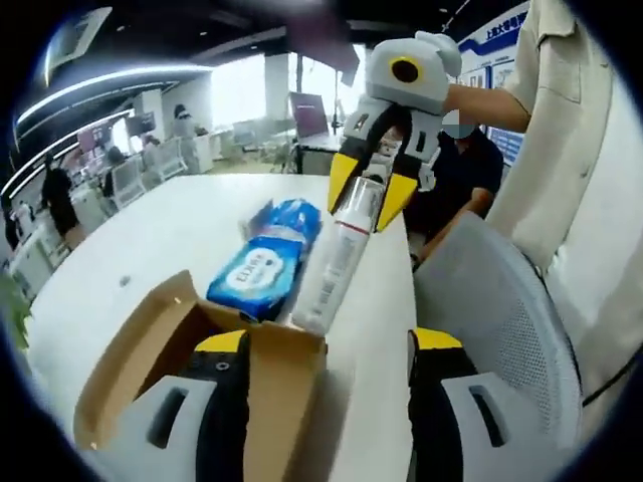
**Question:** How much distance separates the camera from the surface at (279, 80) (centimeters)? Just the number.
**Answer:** 378.2

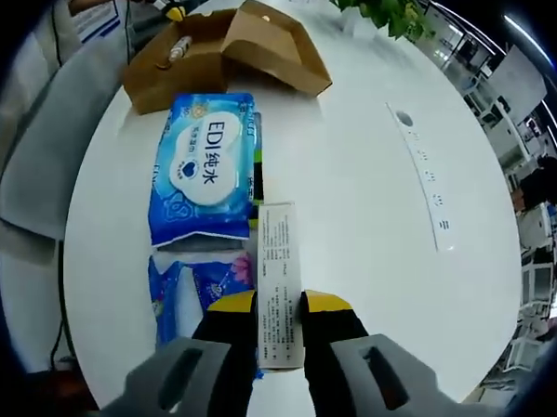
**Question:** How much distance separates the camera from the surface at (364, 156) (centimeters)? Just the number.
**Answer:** 24.8

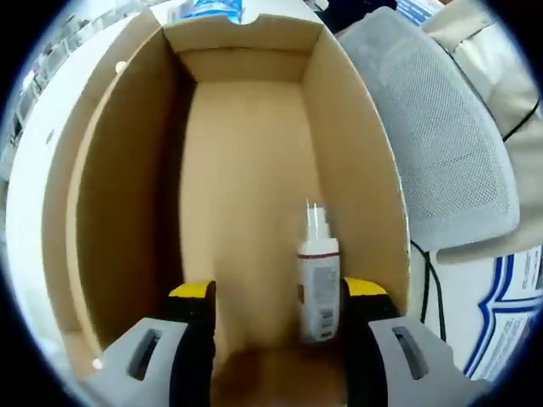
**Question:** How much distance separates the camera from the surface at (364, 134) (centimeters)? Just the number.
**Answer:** 9.2

